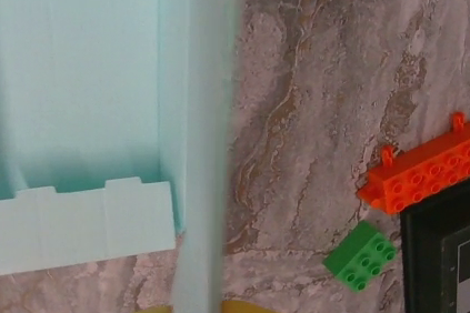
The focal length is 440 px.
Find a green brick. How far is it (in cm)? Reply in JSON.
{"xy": [362, 253], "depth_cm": 32.8}
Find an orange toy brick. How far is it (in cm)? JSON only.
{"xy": [417, 174], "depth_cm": 30.8}
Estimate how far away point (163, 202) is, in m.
0.240
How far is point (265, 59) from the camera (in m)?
0.264
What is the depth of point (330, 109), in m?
0.293
